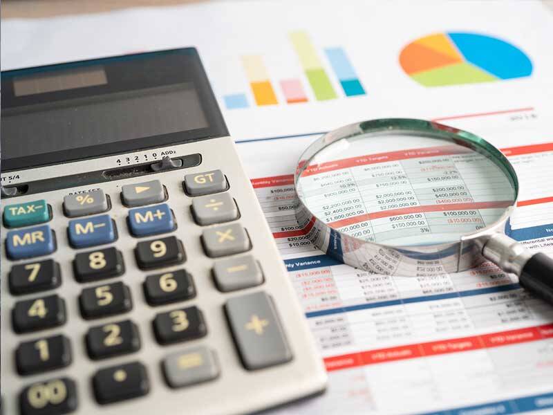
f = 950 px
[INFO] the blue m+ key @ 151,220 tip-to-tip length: 13 millimetres.
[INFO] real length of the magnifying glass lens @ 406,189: 76 millimetres.
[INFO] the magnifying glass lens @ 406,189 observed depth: 327 millimetres.
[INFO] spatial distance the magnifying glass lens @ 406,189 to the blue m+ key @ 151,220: 92 millimetres.
